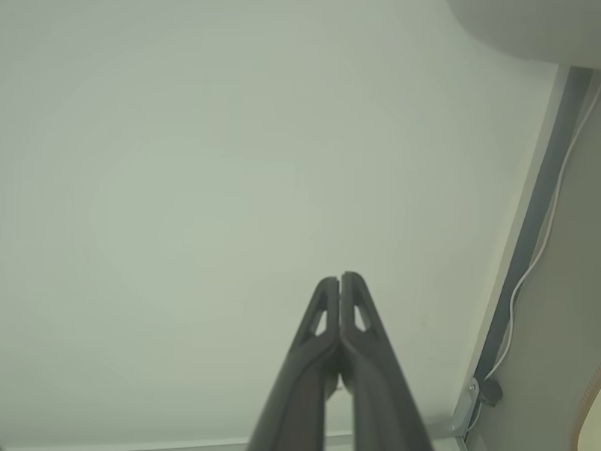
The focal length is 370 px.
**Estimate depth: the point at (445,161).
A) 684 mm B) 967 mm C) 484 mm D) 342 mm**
A) 684 mm

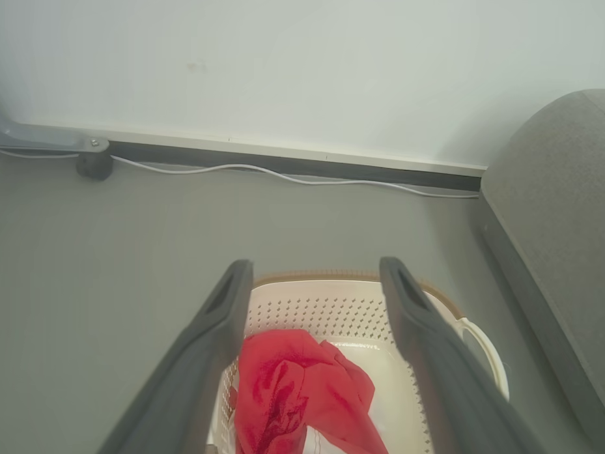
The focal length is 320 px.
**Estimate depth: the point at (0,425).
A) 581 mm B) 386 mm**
B) 386 mm

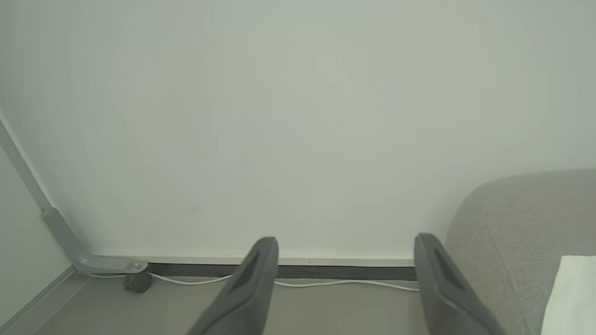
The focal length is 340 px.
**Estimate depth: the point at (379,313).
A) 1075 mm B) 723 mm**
B) 723 mm

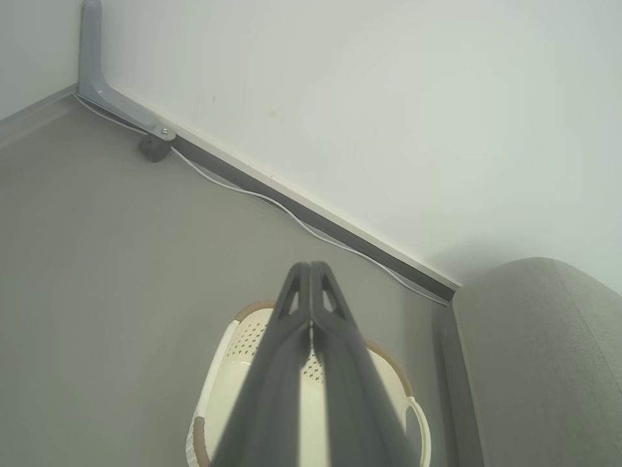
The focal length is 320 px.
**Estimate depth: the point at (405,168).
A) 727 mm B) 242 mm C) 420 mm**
A) 727 mm

